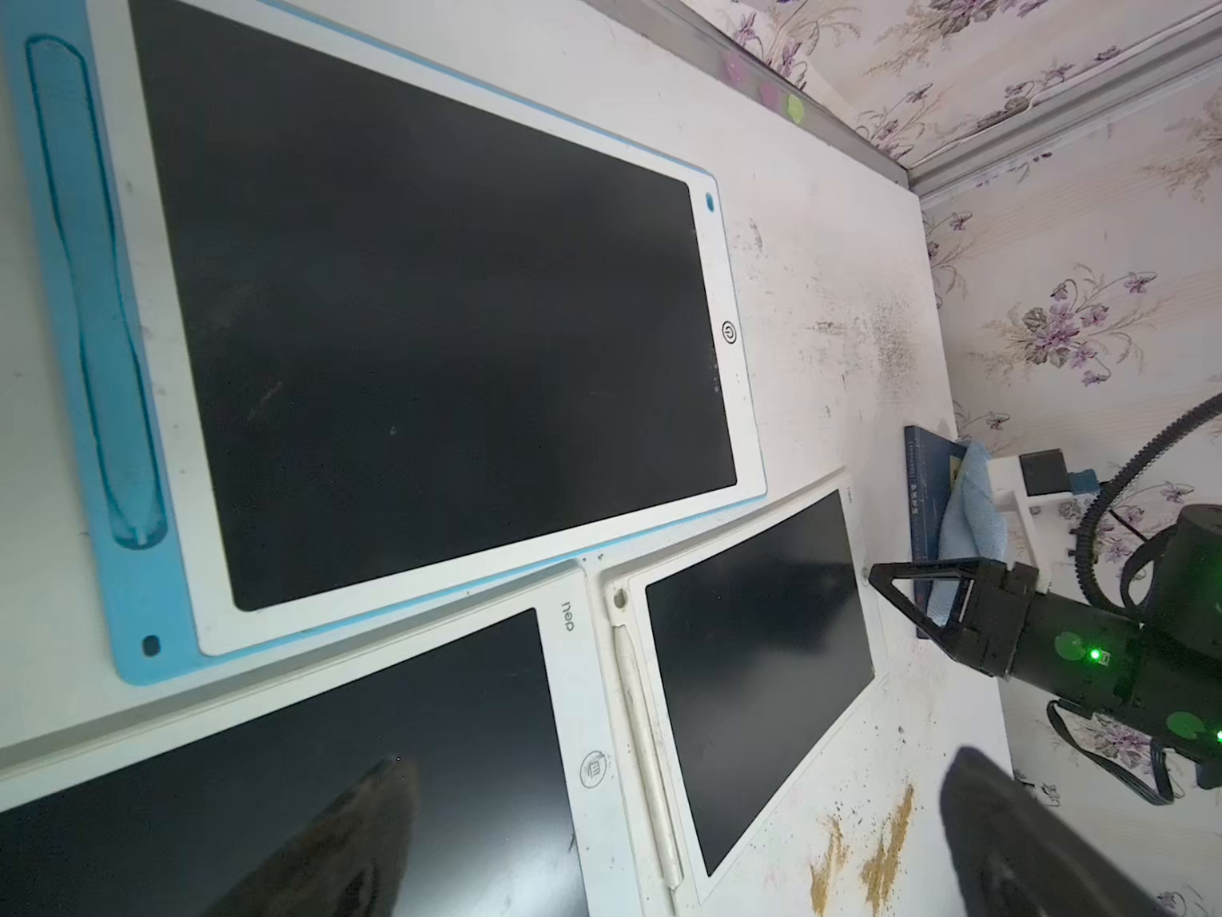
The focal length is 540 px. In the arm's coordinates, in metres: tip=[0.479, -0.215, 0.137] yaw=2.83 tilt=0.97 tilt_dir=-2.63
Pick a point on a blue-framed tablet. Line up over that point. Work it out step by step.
Blue-framed tablet: at (400, 344)
Where the gripper would land: (418, 681)
Error right in the picture ≈ -0.016 m
Error up in the picture ≈ 0.109 m
Picture right, in the arm's axes = (cos(yaw), sin(yaw)) = (cos(2.83), sin(2.83)) = (-0.952, 0.307)
Picture up, in the arm's axes = (-sin(yaw), cos(yaw)) = (-0.307, -0.952)
Move = error right × picture right + error up × picture up = -0.016 × (-0.952, 0.307) + 0.109 × (-0.307, -0.952) = (-0.018, -0.109) m
New position = tip + move = (0.479, -0.215) + (-0.018, -0.109) = (0.461, -0.324) m
Distance to move = √((-0.018)² + (-0.109)²) = 0.110 m
Already lined up (within 0.02 m)? 0.110 ≥ 0.02, so no
